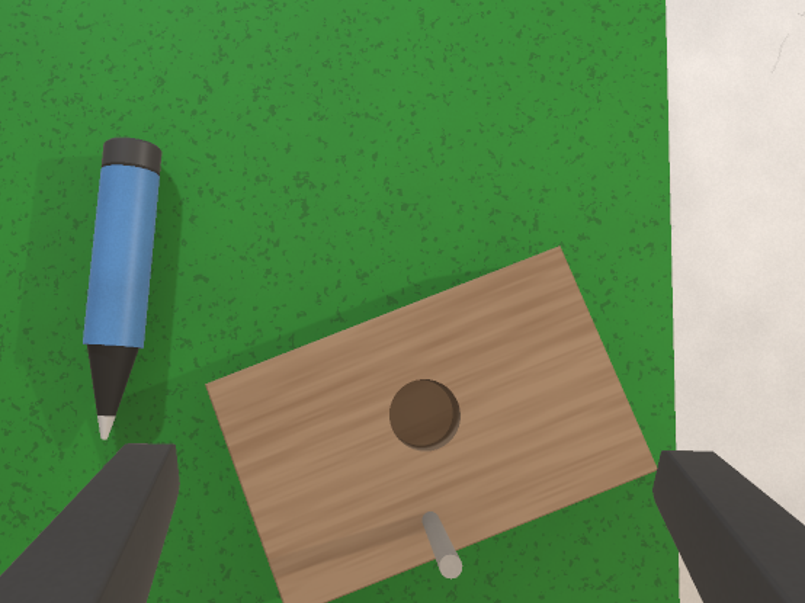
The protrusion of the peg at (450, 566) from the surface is 5 cm.
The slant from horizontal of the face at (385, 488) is 0 degrees.
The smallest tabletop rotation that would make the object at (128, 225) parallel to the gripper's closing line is 88 degrees.
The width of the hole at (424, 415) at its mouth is 2 cm.
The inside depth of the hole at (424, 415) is 2 cm.
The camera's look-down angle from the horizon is 83 degrees.
